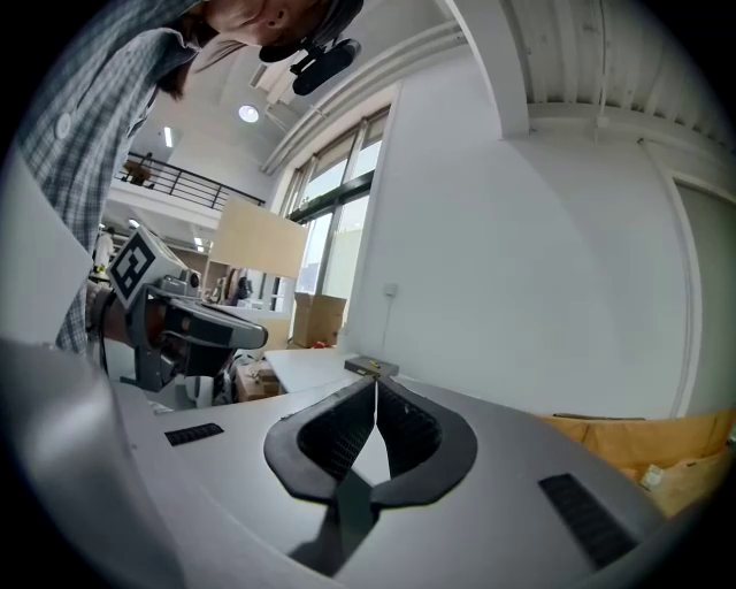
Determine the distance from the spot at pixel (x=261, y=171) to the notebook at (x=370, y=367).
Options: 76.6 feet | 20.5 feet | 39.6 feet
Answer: 20.5 feet
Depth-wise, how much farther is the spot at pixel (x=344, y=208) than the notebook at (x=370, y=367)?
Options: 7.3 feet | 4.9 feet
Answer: 4.9 feet
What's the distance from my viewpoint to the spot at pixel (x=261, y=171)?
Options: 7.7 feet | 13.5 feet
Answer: 13.5 feet
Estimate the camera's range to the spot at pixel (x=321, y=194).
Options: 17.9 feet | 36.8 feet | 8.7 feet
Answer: 8.7 feet
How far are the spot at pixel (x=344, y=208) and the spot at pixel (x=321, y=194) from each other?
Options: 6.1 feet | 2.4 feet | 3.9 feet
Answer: 2.4 feet
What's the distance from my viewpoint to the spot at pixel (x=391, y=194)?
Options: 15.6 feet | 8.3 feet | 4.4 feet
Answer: 4.4 feet
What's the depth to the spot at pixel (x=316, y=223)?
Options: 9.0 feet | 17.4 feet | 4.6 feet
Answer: 9.0 feet
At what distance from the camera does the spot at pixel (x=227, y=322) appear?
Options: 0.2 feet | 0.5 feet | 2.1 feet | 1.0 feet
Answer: 0.5 feet
